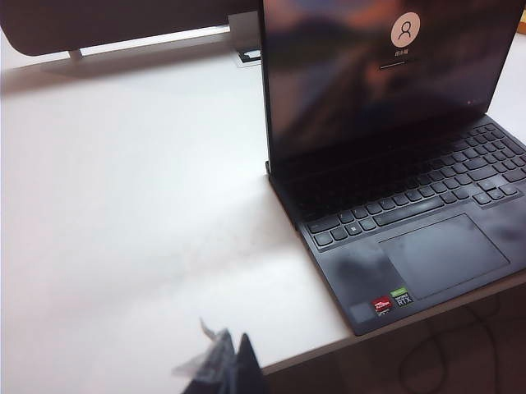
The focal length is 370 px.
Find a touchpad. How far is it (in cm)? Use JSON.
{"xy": [446, 254], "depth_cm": 41.7}
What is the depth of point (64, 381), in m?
0.350
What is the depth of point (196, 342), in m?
0.372
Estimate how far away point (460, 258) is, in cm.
41.3
